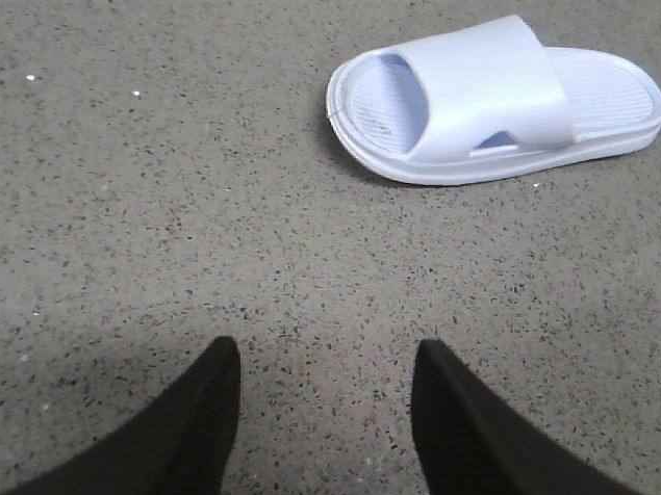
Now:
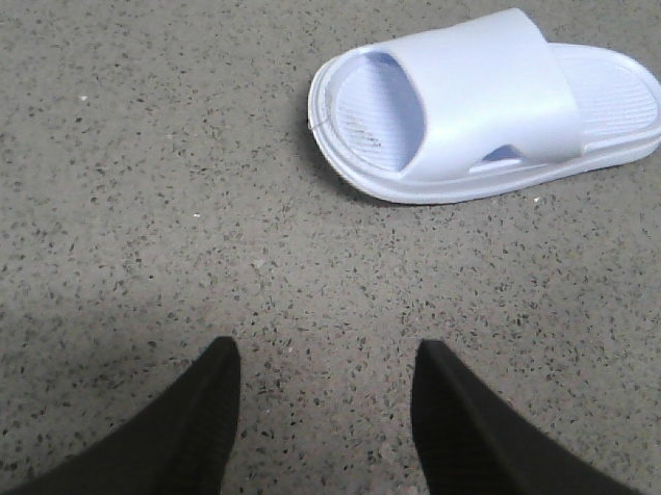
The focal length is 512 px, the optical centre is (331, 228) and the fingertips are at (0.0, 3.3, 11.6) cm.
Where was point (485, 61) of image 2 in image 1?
[484, 60]
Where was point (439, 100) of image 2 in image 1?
[443, 92]
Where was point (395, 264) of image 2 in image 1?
[402, 236]
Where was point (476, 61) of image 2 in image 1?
[476, 60]
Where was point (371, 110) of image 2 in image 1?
[383, 103]
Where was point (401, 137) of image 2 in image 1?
[409, 127]
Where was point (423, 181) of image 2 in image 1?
[427, 162]
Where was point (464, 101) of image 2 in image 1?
[465, 92]
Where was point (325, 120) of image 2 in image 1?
[340, 109]
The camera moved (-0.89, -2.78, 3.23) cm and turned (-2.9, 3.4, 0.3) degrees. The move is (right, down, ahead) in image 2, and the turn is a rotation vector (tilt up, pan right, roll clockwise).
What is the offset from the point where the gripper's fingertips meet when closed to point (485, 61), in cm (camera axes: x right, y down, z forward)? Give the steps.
Same point in image 1: (484, 60)
Lens distortion: small
Without the rotation = (484, 60) rotated by (2.9, -3.4, -0.3) degrees = (453, 33)
Shift in x = 453 − 485 = -32 px
Pixels from centre = 453 − 331 = 122 px
Depth = (focal length × move right − pixels from centre × move ahead) / shift = (512 × (-0.89) − 122 × 3.23) / (-32) = (-455.68 − 394.06) / (-32) = -849.74 / (-32) = 26.6 cm
Right of the camera = (x − centre x) × depth / focal length = (485 − 331) × 26.6 / 512 = 8.0 cm
Down from the camera = (y − centre y) × depth / focal length = (61 − 228) × 26.6 / 512 = -8.7 cm
From the fingertips = (right, down, depth) − fingertips = (8.0, -8.7, 26.6) − (0.0, 3.3, 11.6) = (8.0, -12.0, 15.0) cm
Between the fingers? no
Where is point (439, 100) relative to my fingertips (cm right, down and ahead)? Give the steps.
Same point in image 1: (443, 92)
Lens distortion: small
Without the rotation = (443, 92) rotated by (2.9, -3.4, -0.3) degrees = (412, 65)
Shift in y = 65 − 100 = -35 px
Pixels from centre = 65 − 228 = -163 px
Depth = (focal length × move down − pixels from centre × move ahead) / shift = (512 × (-2.78) − (-163) × 3.23) / (-35) = (-1423.36 − (-526.49)) / (-35) = -896.87 / (-35) = 25.6 cm
Right of the camera = (x − centre x) × depth / focal length = (439 − 331) × 25.6 / 512 = 5.4 cm
Down from the camera = (y − centre y) × depth / focal length = (100 − 228) × 25.6 / 512 = -6.4 cm
From the fingertips = (right, down, depth) − fingertips = (5.4, -6.4, 25.6) − (0.0, 3.3, 11.6) = (5.4, -9.7, 14.0) cm
Between the fingers? no
